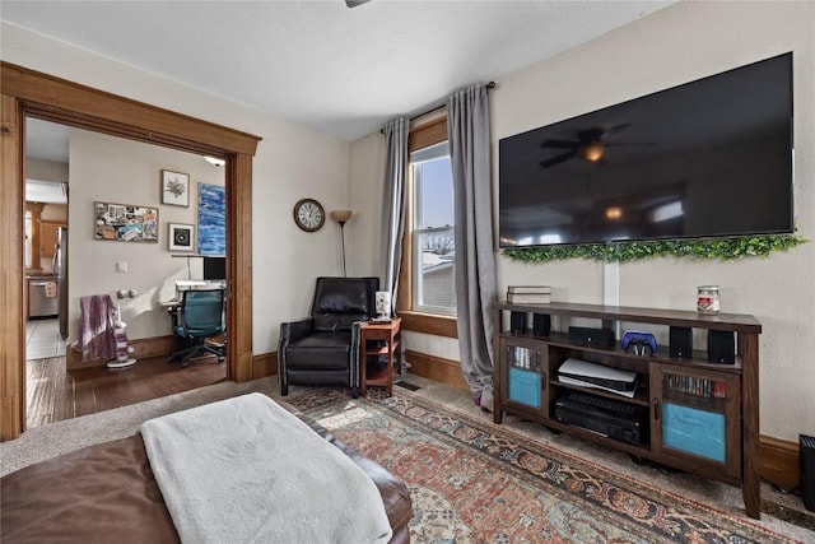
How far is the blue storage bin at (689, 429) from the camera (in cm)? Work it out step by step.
Edges: (662, 425), (726, 439)
Physical size ≈ 31.7 cm
Size in the image = √((726 - 662)² + (439 - 425)²) = 66 px
Focal length ≈ 340 px
Distance from the camera = focal length × physical size / size in the image = 340 × 31.7 / 66 = 163.3 cm
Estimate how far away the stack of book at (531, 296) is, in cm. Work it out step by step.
Edges: (506, 294), (551, 294)
Physical size ≈ 31.7 cm
Size in the image = 551 - 506 = 45 px
Distance from the camera = focal length × physical size / size in the image = 340 × 31.7 / 45 = 239.5 cm
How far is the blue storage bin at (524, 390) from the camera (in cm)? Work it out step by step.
Edges: (509, 368), (539, 407)
Physical size ≈ 33.1 cm
Size in the image = √((539 - 509)² + (407 - 368)²) = 49 px
Distance from the camera = focal length × physical size / size in the image = 340 × 33.1 / 49 = 229.7 cm
